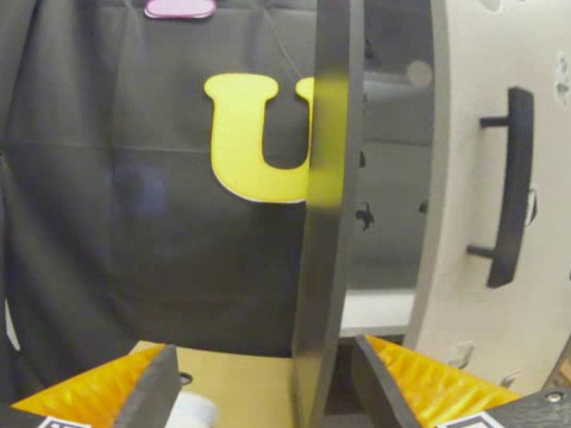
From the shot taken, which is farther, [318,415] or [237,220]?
[237,220]

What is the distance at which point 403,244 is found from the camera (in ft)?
2.391

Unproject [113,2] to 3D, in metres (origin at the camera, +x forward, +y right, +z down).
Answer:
(0.808, -0.475, -0.640)

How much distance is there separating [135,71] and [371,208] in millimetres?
672

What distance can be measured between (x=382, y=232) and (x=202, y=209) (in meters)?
0.413

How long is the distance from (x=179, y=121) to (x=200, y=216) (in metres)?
0.261

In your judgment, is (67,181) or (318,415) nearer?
(318,415)

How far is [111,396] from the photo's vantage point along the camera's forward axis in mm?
107

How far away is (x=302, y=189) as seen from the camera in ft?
2.820

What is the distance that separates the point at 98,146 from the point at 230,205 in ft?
1.202

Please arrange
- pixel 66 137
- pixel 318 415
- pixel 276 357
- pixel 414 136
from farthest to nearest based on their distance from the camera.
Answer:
pixel 276 357 → pixel 66 137 → pixel 414 136 → pixel 318 415

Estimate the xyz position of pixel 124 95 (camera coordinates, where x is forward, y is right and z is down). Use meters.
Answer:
(0.829, -0.398, -0.320)

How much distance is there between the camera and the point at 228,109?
0.843 m

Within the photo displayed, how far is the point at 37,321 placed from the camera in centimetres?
87.6

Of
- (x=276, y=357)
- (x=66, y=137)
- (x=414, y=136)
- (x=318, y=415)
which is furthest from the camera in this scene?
(x=276, y=357)

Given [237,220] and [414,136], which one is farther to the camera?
[237,220]

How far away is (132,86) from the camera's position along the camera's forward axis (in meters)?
0.829

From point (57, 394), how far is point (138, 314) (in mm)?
920

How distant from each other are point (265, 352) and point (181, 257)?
0.375m

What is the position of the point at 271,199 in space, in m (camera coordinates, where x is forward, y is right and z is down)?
(0.864, -0.031, -0.038)

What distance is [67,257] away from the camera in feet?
2.827

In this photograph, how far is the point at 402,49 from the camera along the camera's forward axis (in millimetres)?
655

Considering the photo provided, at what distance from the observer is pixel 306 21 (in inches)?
33.79
